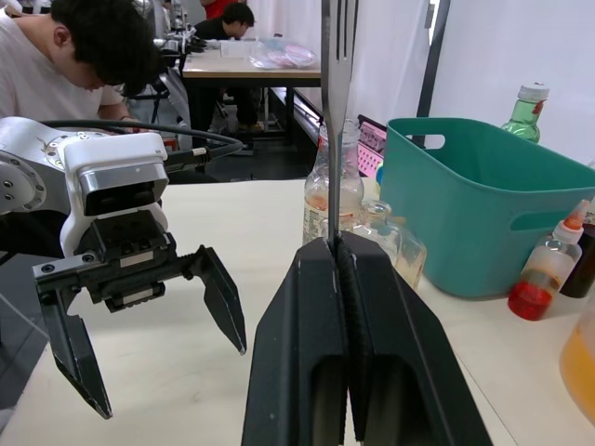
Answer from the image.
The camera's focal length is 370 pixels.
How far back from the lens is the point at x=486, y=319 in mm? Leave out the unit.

412

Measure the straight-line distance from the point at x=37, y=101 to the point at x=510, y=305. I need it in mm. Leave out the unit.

1103

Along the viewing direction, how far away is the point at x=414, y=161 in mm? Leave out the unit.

466

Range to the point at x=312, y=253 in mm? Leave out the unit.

79

